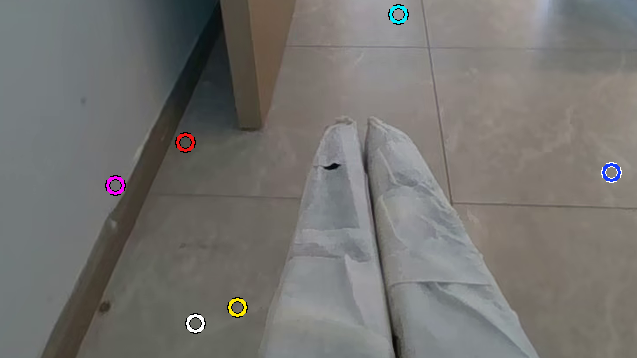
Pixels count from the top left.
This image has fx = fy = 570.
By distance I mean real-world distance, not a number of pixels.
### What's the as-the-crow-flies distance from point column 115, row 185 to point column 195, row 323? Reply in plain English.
About 29.9 centimeters apart.

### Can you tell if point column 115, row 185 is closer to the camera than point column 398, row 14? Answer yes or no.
yes

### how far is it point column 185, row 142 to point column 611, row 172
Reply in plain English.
I'd say 89.0 centimeters.

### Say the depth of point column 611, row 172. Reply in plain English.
Its depth is about 114.5 centimeters.

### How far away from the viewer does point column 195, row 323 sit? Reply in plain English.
It's about 89.6 centimeters away.

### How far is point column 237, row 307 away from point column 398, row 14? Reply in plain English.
111.6 centimeters or so.

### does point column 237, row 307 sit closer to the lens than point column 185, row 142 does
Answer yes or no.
yes

